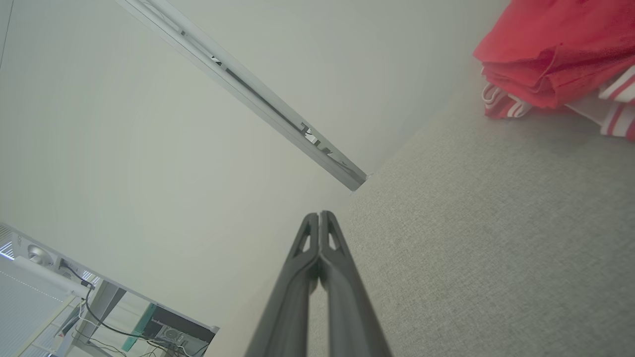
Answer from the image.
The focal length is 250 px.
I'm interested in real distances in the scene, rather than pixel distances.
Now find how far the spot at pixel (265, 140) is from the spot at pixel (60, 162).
0.61 m.

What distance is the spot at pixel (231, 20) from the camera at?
0.54 m.

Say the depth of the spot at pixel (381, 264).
0.26 m.

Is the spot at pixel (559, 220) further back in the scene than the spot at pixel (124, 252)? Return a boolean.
False

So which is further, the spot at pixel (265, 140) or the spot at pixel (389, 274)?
The spot at pixel (265, 140).

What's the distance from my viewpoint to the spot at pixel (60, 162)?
0.68 m.

